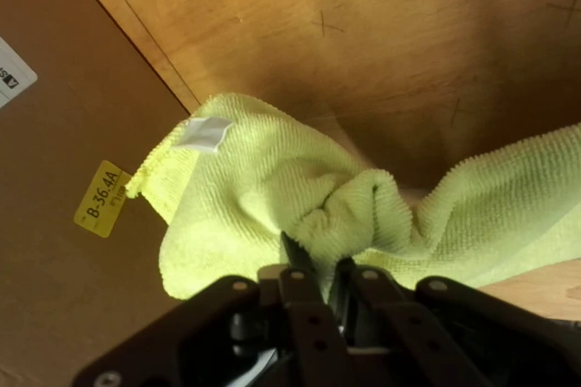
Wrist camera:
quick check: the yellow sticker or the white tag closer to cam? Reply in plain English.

Between the yellow sticker and the white tag, the lens is nearest to the white tag.

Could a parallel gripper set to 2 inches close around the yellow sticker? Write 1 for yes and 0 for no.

1

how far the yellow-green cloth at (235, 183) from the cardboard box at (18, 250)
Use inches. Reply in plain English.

The 3D distance between the yellow-green cloth and the cardboard box comes to 5.0 inches.

